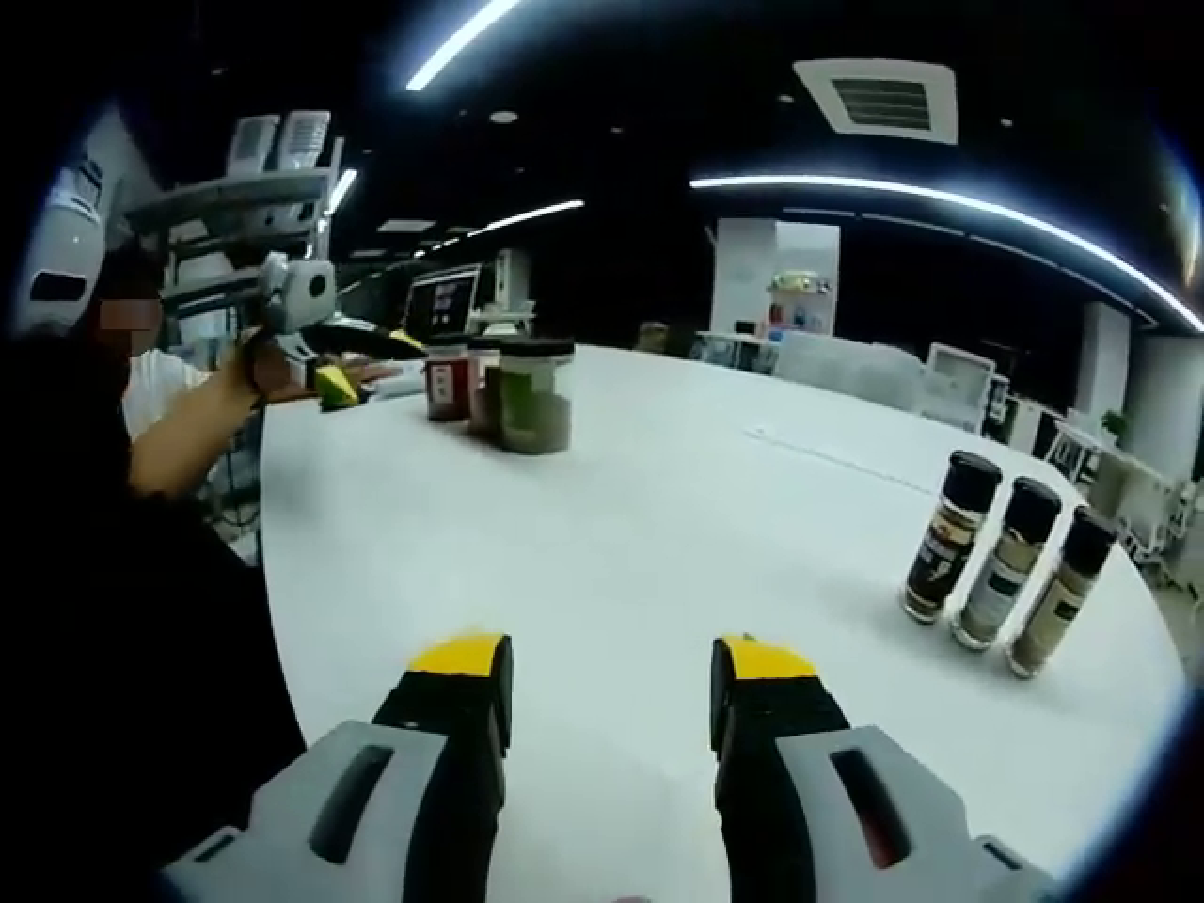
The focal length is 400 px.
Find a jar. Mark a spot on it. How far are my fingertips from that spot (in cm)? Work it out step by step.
Where the fingertips would meet: at (643, 615), depth ~ 12.8 cm
Jar: at (537, 365), depth ~ 40.1 cm
Forward = object depth - fingertip depth = 40.1 - 12.8 = 27.3 cm
Right of the fingertips ~ -8.7 cm
Down from the fingertips ~ -14.6 cm
Distance = sqrt(forward**2 + right**2 + down**2) = sqrt(27.3**2 + (-8.7)**2 + (-14.6)**2) = 32.2 cm
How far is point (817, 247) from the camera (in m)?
3.179
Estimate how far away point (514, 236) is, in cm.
525.1
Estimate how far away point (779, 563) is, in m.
0.261
